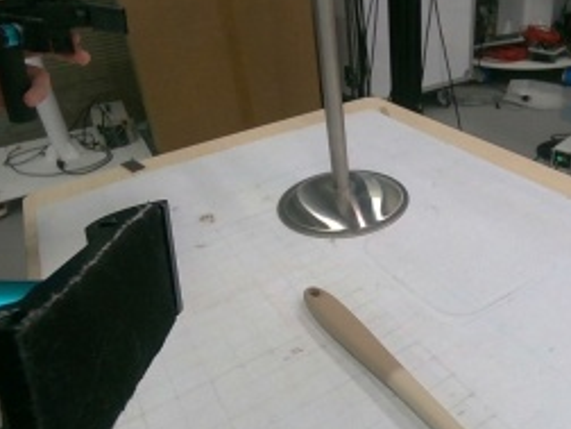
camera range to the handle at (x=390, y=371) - 0.3 meters
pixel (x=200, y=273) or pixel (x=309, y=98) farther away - Pixel (x=309, y=98)
